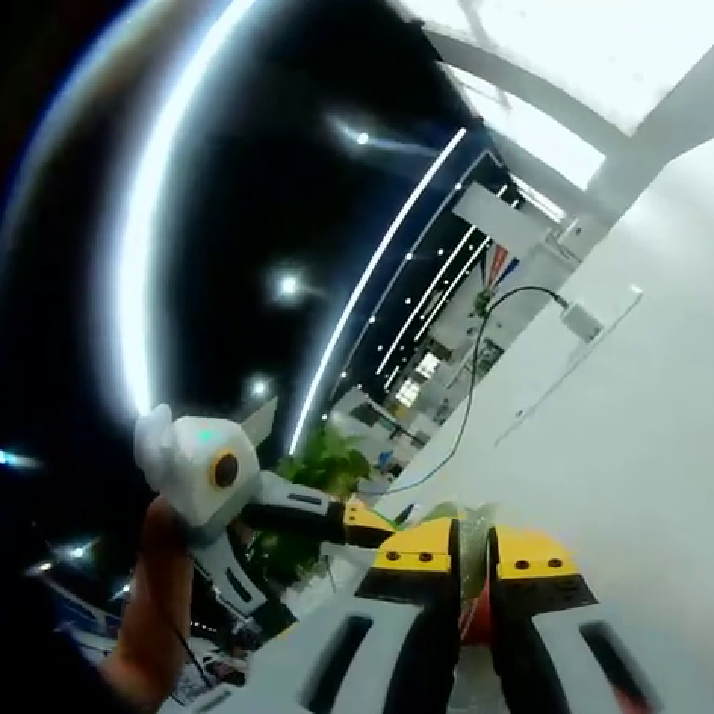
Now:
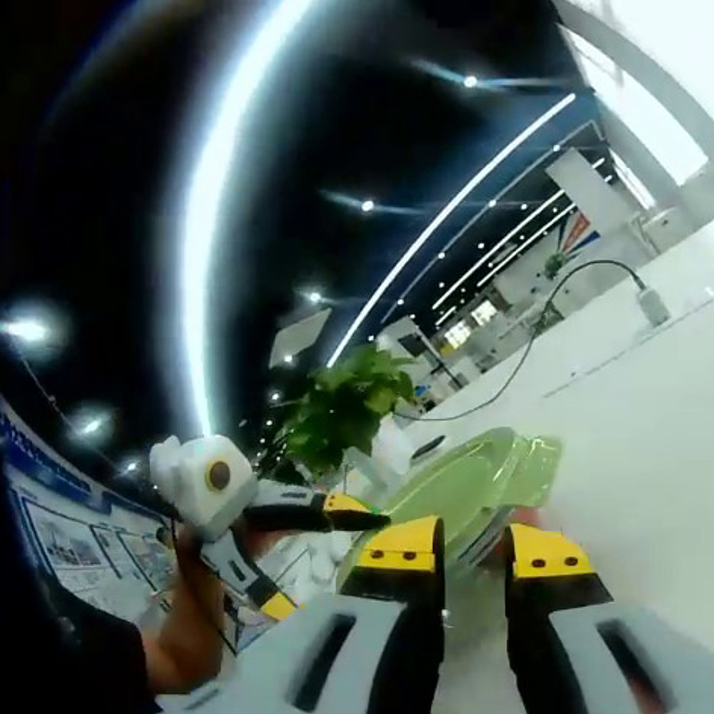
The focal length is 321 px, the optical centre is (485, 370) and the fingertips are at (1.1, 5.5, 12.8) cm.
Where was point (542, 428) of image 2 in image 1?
[501, 479]
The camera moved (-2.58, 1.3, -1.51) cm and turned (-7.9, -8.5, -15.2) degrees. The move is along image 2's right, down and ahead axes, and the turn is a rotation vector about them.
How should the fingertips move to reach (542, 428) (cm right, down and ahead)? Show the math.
Same point in image 1: (501, 479)
Lens distortion: too large to triangulate
Estimated depth ≈ 38.5 cm
Right of the camera ≈ 6.9 cm
Down from the camera ≈ 7.2 cm
Offset = (right, down, depth) - fingertips = (6.9, 7.2, 38.5) - (1.1, 5.5, 12.8) = (5.8, 1.7, 25.7) cm
Would the fingertips close on that exact spot? no
